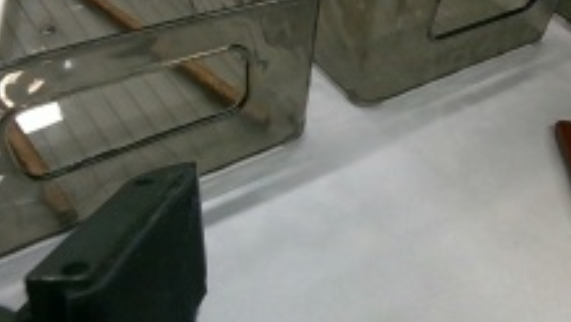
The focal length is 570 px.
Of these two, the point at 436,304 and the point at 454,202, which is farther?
the point at 454,202

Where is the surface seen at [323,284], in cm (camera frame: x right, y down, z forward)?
(1.5, 4.5, 20.8)

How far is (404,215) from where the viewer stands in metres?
0.232

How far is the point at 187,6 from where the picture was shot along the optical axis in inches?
13.06

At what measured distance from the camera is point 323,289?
8.15 inches

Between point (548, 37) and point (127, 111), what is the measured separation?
0.256 m

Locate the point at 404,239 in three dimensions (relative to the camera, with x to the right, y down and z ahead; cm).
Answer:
(4.8, 3.2, 22.4)

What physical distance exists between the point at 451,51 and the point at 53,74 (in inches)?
7.56

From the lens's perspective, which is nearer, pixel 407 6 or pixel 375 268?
pixel 375 268

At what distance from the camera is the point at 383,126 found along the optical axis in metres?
0.272

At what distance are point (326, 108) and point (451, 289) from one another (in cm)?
11.1

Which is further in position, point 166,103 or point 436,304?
point 166,103

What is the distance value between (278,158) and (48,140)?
9.6 centimetres

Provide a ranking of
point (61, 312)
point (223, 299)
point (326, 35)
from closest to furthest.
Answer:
1. point (61, 312)
2. point (223, 299)
3. point (326, 35)

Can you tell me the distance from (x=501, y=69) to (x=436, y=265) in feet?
0.492

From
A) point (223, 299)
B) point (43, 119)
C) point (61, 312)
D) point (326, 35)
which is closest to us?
point (61, 312)

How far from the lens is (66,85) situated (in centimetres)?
17.9

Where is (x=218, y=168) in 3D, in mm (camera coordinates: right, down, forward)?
(-27, 3, 243)

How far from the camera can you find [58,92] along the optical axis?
0.591 ft

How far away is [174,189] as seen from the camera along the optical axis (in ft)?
0.300

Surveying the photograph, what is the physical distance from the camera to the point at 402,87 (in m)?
0.283

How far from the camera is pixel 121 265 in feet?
0.236

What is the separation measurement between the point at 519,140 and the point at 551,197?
0.038 meters
